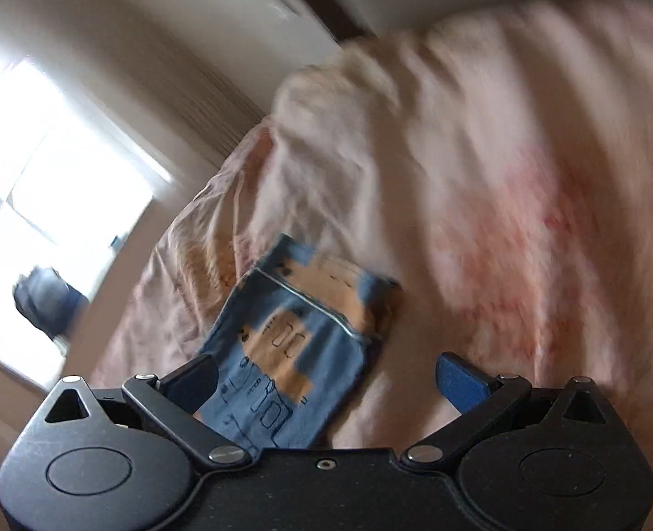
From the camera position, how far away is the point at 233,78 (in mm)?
1277

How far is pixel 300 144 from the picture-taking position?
373mm

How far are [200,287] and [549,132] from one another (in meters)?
0.363

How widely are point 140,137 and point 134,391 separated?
1.507 metres

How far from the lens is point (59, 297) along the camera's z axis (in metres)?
1.364

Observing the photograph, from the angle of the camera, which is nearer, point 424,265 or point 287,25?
point 424,265

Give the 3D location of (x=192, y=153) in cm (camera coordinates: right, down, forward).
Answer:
(-59.9, -50.2, 137.0)

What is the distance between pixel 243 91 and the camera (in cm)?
133.6

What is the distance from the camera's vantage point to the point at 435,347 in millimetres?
165

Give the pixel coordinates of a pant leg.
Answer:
[296, 344]

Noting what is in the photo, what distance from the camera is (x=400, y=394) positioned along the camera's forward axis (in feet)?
0.524

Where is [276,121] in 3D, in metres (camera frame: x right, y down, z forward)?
(-0.075, -0.216, 0.471)

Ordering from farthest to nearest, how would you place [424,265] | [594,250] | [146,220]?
[146,220], [424,265], [594,250]

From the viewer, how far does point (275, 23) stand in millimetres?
845

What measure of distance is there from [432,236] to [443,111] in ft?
0.422

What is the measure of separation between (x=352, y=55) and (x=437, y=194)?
0.279m

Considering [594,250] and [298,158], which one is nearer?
[594,250]

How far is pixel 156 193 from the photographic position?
142.8 centimetres
